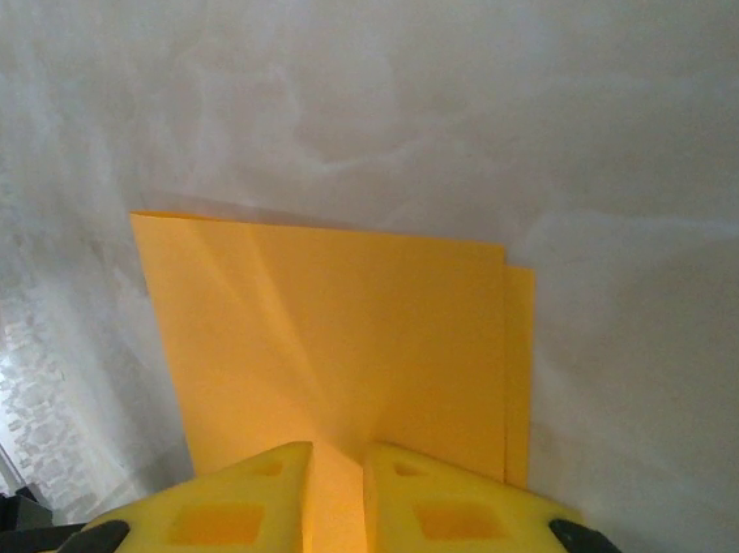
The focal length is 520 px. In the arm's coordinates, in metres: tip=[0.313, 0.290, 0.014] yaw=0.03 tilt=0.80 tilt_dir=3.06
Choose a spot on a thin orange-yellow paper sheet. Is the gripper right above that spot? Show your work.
Thin orange-yellow paper sheet: pixel (334, 339)
Spot straight below the gripper: (356, 458)
Error right in the image ≈ -0.005 m
Error up in the image ≈ 0.024 m
Image right, in the arm's axes = (cos(yaw), sin(yaw)) = (cos(0.03), sin(0.03)) = (1.000, 0.030)
Image up, in the arm's axes = (-sin(yaw), cos(yaw)) = (-0.030, 1.000)
Move = error right * image right + error up * image up = -0.005 * (1.000, 0.030) + 0.024 * (-0.030, 1.000) = (-0.006, 0.024) m
Target = tip + move = (0.313, 0.290) + (-0.006, 0.024) = (0.307, 0.314) m
Distance to move = sqrt((-0.006)^2 + 0.024^2) = 0.025 m
Lined up (within 0.02 m)? 0.025 >= 0.02, so no
